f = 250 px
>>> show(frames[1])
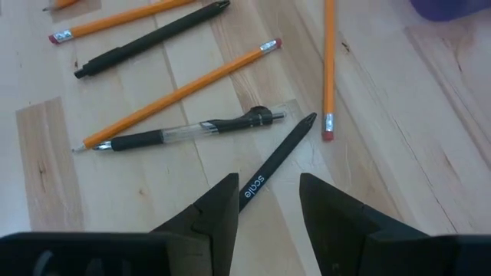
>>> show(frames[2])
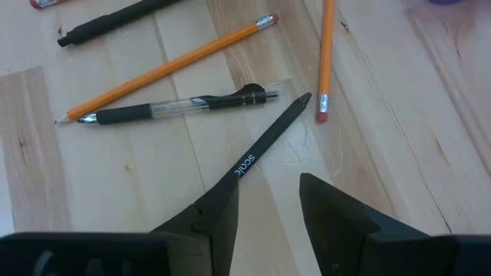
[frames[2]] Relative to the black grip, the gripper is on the right.
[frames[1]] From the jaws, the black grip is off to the left as seen in the photo.
